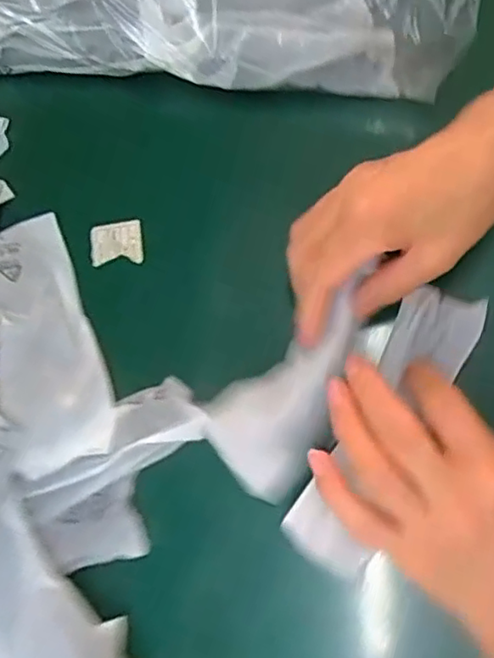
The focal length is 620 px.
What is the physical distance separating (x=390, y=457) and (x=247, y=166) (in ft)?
1.204

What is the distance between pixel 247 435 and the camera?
12.87 inches

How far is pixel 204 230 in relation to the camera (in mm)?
615

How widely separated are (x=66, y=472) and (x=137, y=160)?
333mm

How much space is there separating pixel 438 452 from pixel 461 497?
2.1 cm

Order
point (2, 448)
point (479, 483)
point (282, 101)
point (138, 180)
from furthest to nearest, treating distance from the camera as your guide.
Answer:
point (138, 180) → point (282, 101) → point (2, 448) → point (479, 483)

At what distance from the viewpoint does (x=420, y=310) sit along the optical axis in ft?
1.131

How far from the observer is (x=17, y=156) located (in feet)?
1.869

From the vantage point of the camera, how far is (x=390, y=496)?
0.285 m

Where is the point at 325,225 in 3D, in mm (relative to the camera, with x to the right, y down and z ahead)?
(39, -52, 300)

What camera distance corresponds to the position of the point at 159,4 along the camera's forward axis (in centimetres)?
33.4

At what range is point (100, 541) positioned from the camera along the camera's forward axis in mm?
337

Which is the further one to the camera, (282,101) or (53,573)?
(282,101)

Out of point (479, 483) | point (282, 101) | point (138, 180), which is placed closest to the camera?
point (479, 483)

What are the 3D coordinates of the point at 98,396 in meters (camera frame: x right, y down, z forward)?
(-0.076, 0.033, 0.348)

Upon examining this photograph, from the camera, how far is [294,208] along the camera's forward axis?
0.596 metres

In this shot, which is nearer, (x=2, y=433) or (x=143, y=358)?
(x=2, y=433)

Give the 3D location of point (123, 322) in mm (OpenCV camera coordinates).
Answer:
(-119, -10, 634)

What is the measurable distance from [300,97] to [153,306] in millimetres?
313

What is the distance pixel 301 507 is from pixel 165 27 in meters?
0.267

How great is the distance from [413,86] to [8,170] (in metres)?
0.383

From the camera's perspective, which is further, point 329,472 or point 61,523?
point 61,523

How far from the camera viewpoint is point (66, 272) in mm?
369
